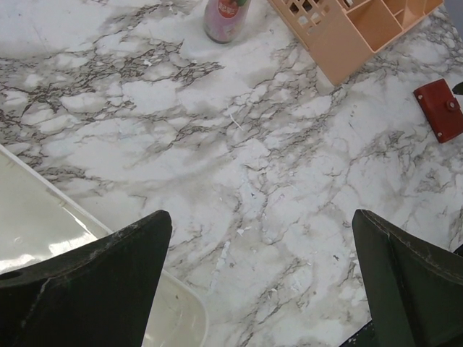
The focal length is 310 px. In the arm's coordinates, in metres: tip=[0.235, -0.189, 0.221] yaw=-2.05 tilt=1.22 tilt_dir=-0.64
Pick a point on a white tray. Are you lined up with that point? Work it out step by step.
White tray: pixel (29, 224)
Where the gripper would land if lowered vertically: (190, 251)
Gap right in the image ≈ -0.142 m
Gap up in the image ≈ 0.017 m
Image right, in the arm's axes = (cos(yaw), sin(yaw)) = (cos(-2.05), sin(-2.05)) = (-0.461, -0.887)
Image up, in the arm's axes = (-sin(yaw), cos(yaw)) = (0.887, -0.461)
Move = gap right * image right + gap up * image up = -0.142 * (-0.461, -0.887) + 0.017 * (0.887, -0.461) = (0.081, 0.118) m
Target = tip + move = (0.235, -0.189) + (0.081, 0.118) = (0.316, -0.071) m
Distance to move = sqrt(0.081^2 + 0.118^2) = 0.143 m
Lined up (within 0.02 m)? 0.143 >= 0.02, so no
